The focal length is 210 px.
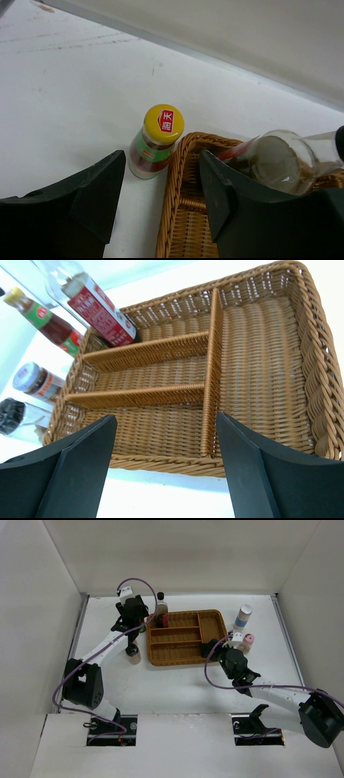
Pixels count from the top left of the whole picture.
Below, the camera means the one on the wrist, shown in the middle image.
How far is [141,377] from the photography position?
1.253 ft

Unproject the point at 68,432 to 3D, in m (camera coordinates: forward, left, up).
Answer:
(0.360, 0.179, -0.072)

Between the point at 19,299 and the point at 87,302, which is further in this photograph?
the point at 19,299

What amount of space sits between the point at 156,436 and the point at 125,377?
14.0 cm

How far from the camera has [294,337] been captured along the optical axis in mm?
289

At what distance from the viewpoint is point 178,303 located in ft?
1.219

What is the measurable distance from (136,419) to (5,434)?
0.219m

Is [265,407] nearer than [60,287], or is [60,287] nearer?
[265,407]

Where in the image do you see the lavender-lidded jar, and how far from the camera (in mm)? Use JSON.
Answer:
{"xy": [31, 381], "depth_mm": 392}

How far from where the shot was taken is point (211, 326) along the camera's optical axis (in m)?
0.291

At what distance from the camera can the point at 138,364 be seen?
0.388 metres

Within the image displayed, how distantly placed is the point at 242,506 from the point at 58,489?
77mm

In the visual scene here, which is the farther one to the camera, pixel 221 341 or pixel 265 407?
pixel 221 341

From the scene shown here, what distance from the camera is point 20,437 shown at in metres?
0.362

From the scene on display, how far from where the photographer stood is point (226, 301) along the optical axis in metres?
0.353

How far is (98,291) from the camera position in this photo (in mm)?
320

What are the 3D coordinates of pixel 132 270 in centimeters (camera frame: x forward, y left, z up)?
(59.3, 11.4, 34.1)

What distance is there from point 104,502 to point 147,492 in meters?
0.075
